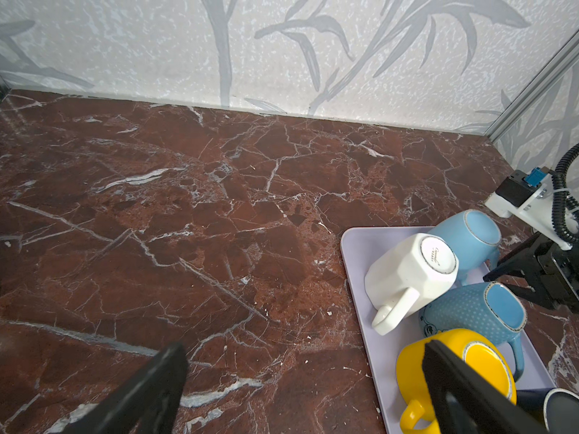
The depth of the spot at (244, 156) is 46.5 centimeters.
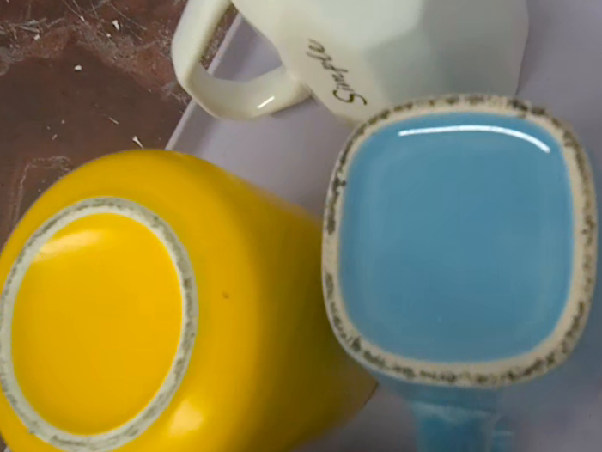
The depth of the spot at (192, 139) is 25.2 centimeters.
